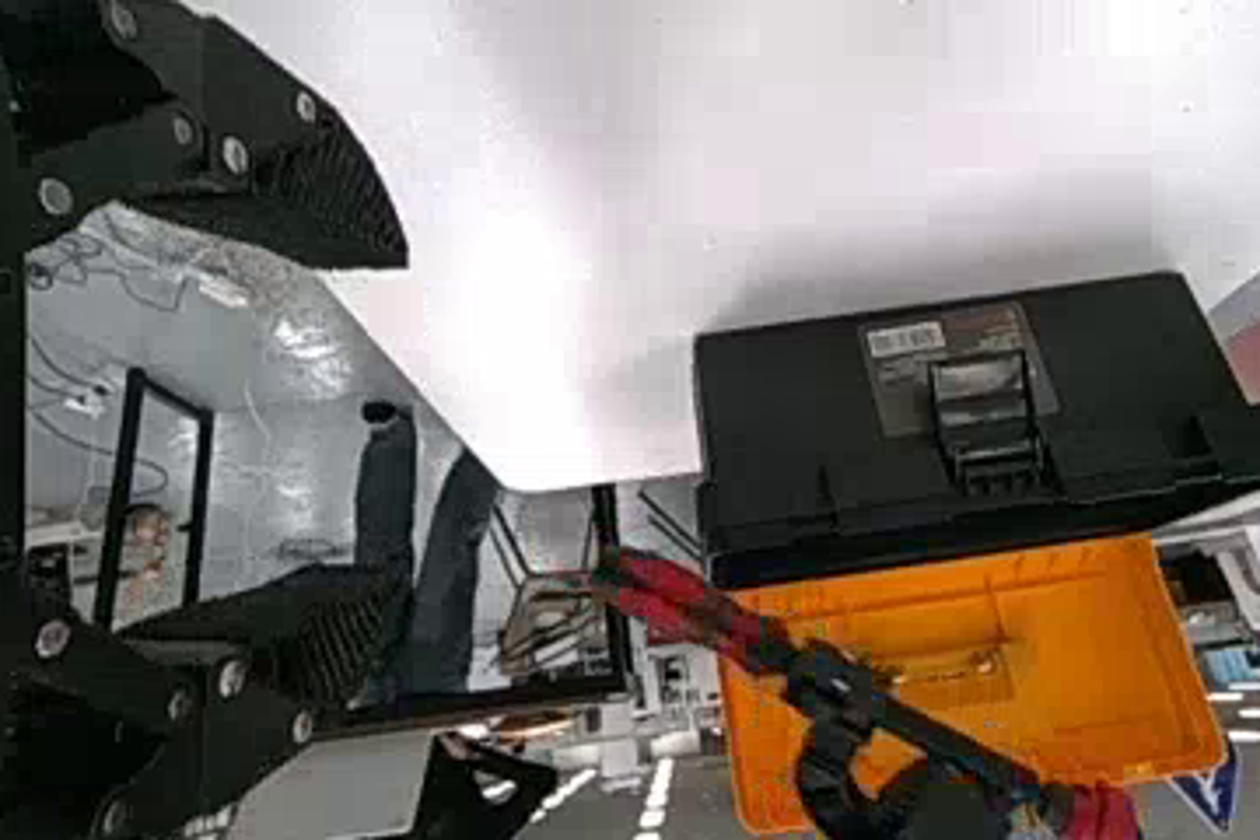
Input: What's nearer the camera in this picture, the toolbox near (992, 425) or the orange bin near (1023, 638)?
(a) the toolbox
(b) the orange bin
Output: a
